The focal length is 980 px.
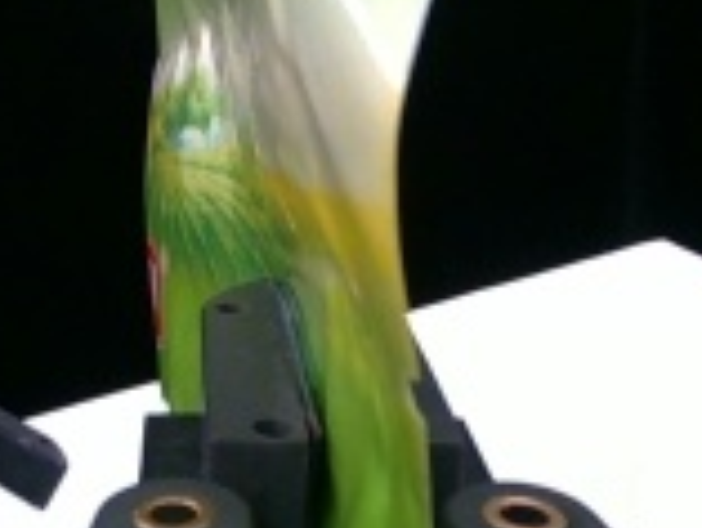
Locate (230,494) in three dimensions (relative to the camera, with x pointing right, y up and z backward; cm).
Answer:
(-0.9, -1.8, -7.4)

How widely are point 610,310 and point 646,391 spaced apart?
7.0cm

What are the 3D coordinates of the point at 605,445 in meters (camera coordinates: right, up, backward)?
(0.097, -0.071, -0.391)

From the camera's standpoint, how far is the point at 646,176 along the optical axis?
1.393 meters

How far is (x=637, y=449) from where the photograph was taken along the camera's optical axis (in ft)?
1.266

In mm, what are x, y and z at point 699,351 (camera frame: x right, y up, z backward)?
(149, -39, -446)

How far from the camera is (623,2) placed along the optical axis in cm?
128.1

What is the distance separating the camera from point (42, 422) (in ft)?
1.424

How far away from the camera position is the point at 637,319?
0.473 metres

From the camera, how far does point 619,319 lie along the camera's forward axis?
0.475 meters

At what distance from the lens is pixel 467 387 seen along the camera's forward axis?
0.435 metres

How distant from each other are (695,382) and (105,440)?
251 millimetres

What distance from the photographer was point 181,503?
0.073 meters

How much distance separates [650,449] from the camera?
0.385 meters
